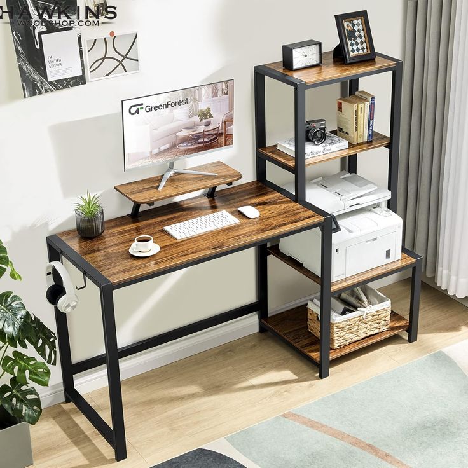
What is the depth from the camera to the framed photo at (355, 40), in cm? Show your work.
Opposite edges: (350, 12), (359, 62)
Actual size across the line of sight ≈ 22.1 cm
Size in the image = sqrt((359 - 350)^2 + (62 - 12)^2) = 51 px
Focal length ≈ 750 px
Distance from the camera = focal length * actual size / size in the image = 750 * 22.1 / 51 = 325.0 cm
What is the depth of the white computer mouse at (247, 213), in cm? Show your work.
Opposite edges: (241, 206), (258, 217)
Actual size across the line of sight ≈ 8.4 cm
Size in the image = sqrt((258 - 241)^2 + (217 - 206)^2) = 20 px
Distance from the camera = focal length * actual size / size in the image = 750 * 8.4 / 20 = 315.0 cm
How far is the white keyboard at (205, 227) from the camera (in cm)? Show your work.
Opposite edges: (169, 234), (233, 216)
Actual size across the line of sight ≈ 27.5 cm
Size in the image = sqrt((233 - 169)^2 + (234 - 216)^2) = 66 px
Distance from the camera = focal length * actual size / size in the image = 750 * 27.5 / 66 = 312.5 cm
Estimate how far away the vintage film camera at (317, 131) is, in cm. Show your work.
Opposite edges: (315, 119), (315, 144)
Actual size across the line of sight ≈ 11.2 cm
Size in the image = 144 - 119 = 25 px
Distance from the camera = focal length * actual size / size in the image = 750 * 11.2 / 25 = 336.0 cm
